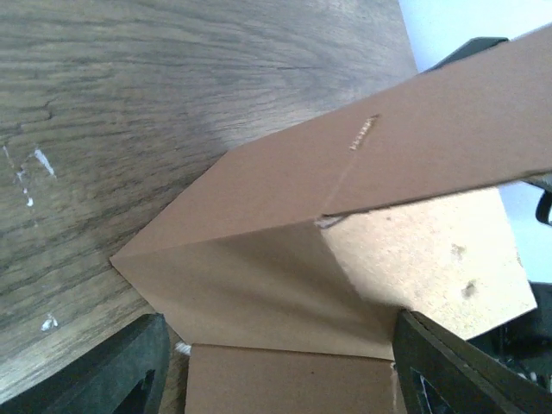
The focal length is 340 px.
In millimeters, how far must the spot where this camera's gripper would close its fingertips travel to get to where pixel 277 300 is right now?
16

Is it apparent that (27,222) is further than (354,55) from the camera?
No

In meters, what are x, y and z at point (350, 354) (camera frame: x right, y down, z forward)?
(0.024, 0.048, 0.112)

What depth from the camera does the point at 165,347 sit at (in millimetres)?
93

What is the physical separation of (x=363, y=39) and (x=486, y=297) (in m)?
0.402

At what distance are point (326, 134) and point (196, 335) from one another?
4.31 inches

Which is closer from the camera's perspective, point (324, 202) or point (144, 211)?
point (324, 202)

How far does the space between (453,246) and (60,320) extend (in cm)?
14.4

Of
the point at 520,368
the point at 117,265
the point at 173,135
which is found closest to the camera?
the point at 117,265

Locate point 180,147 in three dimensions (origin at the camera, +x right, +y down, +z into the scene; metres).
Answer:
(-0.055, -0.035, 0.188)

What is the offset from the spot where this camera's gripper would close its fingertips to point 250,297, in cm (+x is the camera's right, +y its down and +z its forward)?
(-1.1, -0.4, 2.2)

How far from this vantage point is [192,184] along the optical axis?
0.188 metres

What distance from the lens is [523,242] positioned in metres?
0.634

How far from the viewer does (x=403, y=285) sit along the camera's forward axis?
0.093m

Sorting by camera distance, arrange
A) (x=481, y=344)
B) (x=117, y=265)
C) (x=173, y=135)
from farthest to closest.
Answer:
(x=481, y=344) → (x=173, y=135) → (x=117, y=265)

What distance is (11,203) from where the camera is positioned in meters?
0.126

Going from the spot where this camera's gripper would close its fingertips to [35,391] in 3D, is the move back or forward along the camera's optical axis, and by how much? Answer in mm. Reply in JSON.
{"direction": "back", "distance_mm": 39}

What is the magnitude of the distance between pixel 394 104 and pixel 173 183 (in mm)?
117

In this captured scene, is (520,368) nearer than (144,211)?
No

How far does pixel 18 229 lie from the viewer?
0.414 feet

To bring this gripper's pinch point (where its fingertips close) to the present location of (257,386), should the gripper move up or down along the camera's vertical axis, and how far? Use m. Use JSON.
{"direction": "down", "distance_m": 0.037}

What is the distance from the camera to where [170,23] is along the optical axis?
0.197 metres

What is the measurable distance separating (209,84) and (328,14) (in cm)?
21.8

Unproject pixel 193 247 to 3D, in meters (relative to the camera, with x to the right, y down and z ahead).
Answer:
(-0.029, 0.012, 0.114)

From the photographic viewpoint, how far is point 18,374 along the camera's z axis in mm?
119

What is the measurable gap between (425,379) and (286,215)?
0.051 metres

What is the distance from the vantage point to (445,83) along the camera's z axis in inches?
4.60
